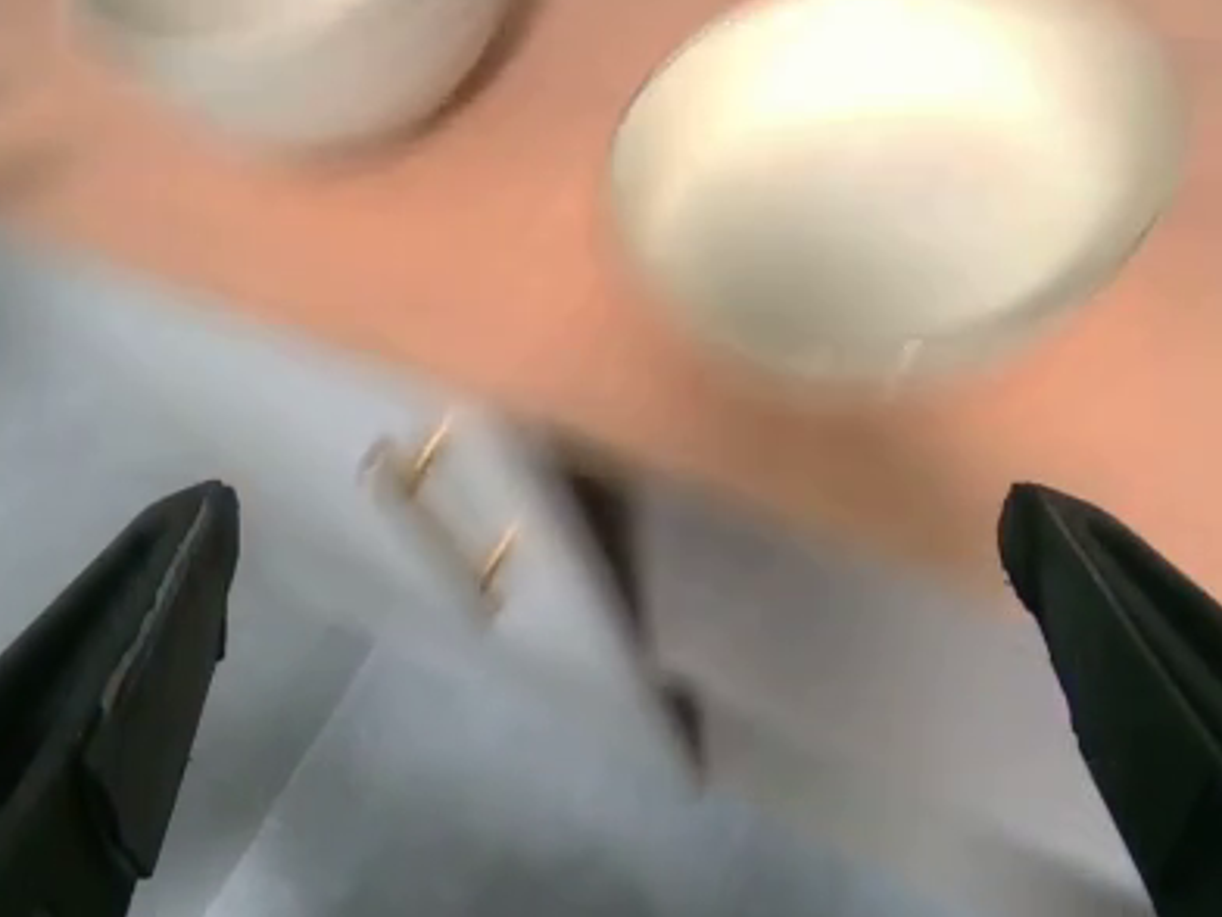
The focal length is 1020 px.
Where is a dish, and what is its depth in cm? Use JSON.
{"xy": [899, 163], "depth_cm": 30.5}
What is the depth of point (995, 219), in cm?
28.6
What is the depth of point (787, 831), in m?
0.939
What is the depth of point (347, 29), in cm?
28.8
